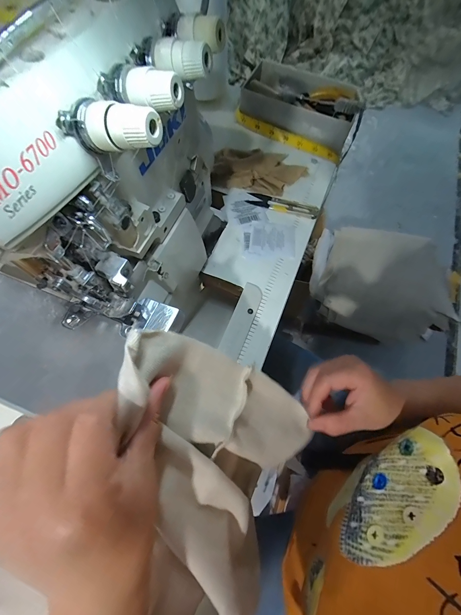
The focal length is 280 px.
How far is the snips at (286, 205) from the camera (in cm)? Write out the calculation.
Opposite edges: (249, 199), (318, 214)
True size ≈ 10.0 cm
Size in pixels = √((318 - 249)² + (214 - 199)²) = 71 px
Distance from the camera = focal length · true size / size in pixels = 280 · 10.0 / 71 = 39.4 cm
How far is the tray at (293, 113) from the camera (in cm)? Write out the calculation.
Opposite edges: (247, 79), (353, 125)
True size ≈ 18.3 cm
Size in pixels = √((353 - 247)² + (125 - 79)²) = 116 px
Distance from the camera = focal length · true size / size in pixels = 280 · 18.3 / 116 = 44.2 cm
